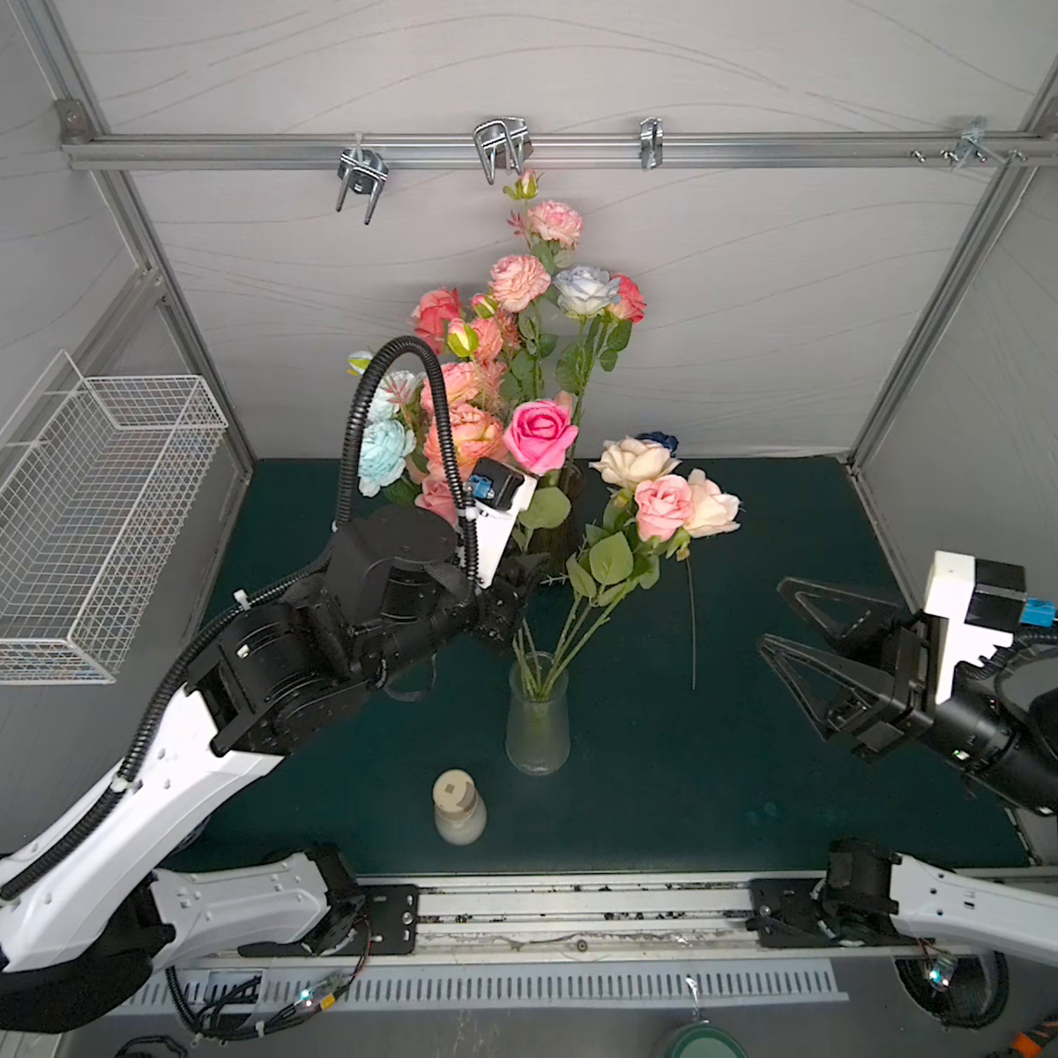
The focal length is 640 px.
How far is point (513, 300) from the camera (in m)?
0.774
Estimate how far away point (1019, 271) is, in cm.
88.9
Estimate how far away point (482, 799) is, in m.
0.820
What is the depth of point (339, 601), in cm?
40.2
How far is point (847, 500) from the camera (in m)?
1.212
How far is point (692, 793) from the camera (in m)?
0.859
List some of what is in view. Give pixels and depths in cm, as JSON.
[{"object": "small cream rose stem", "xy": [624, 463], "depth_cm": 65.2}, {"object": "white blue rose stem", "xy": [582, 292], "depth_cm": 77.3}, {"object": "large cream rose stem", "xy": [713, 512], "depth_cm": 61.6}, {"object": "clear ribbed glass vase", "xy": [537, 741], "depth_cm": 88.0}, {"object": "pink white rose stem", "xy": [663, 502], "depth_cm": 59.1}, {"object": "dark blue small flower", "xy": [655, 435], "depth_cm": 122.9}]
